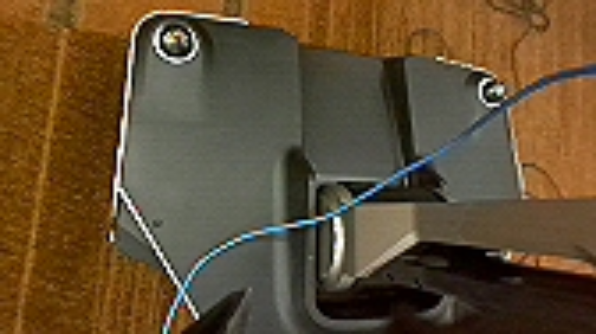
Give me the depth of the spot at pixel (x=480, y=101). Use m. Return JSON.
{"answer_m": 0.580}
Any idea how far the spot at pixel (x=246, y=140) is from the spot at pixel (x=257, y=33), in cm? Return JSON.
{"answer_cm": 16.1}
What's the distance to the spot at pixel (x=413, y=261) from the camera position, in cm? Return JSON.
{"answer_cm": 29.5}
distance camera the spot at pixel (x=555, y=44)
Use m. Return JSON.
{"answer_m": 1.110}
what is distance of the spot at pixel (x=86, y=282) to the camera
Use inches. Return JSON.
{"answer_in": 24.1}
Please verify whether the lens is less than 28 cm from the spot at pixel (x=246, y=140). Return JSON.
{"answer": false}
